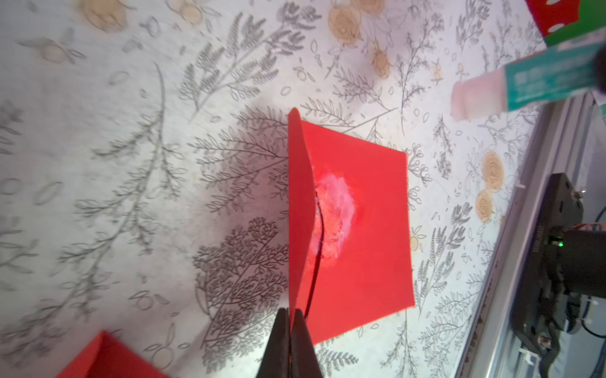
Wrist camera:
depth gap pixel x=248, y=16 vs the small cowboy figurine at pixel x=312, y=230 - not in the image
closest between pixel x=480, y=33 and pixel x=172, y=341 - pixel x=172, y=341
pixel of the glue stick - x=525, y=82
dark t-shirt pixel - can't see any dark t-shirt
